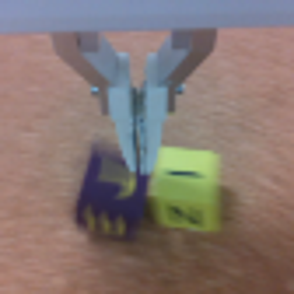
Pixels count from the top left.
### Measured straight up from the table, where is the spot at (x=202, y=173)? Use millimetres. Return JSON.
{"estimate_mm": 38}

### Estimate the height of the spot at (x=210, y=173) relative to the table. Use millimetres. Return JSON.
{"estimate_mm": 38}

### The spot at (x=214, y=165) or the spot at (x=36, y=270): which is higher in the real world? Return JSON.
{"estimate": "spot at (x=214, y=165)"}

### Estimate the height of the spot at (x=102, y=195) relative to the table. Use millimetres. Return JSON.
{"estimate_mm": 48}

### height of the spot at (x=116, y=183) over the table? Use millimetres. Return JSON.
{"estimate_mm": 52}

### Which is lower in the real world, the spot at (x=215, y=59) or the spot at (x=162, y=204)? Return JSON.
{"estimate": "spot at (x=215, y=59)"}

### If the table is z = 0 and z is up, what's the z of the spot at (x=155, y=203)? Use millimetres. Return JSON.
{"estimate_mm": 25}

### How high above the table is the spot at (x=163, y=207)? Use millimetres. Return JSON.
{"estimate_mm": 24}

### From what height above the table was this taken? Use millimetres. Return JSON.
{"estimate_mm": 210}

